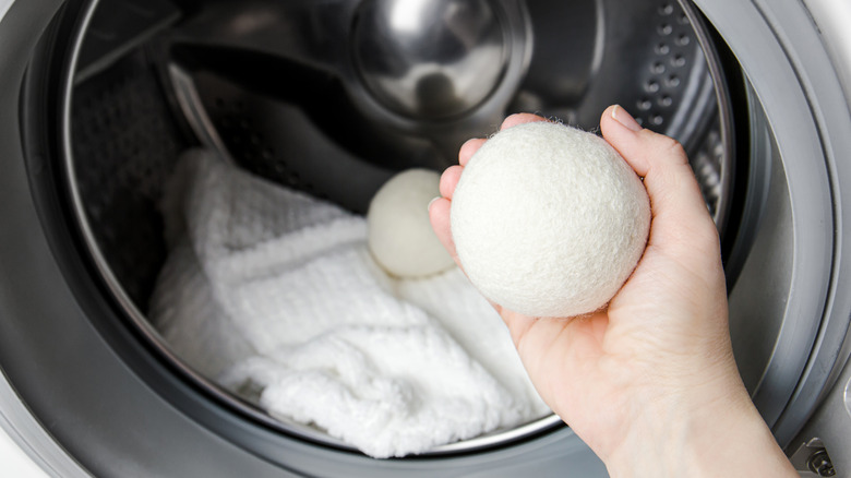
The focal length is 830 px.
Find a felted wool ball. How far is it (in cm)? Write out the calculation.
Location: (549, 220)
Opposite edges: (462, 177), (636, 262)
Span in pixels = sqrt((636 - 462)^2 + (262 - 177)^2) = 194 px
Physical span: about 6.9 cm
Distance = focal length * physical span / span in pixels = 830 * 6.9 / 194 = 29.5 cm
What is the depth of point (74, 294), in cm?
35.5
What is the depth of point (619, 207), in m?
0.293
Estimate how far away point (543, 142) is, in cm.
30.1
